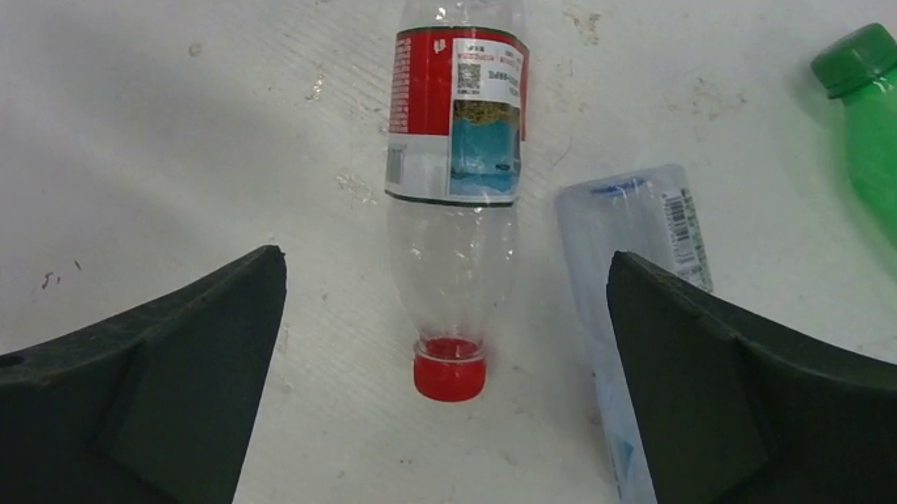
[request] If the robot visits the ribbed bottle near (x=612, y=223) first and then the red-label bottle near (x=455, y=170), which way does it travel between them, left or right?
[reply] left
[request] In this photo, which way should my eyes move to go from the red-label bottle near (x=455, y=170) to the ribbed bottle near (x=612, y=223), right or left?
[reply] right
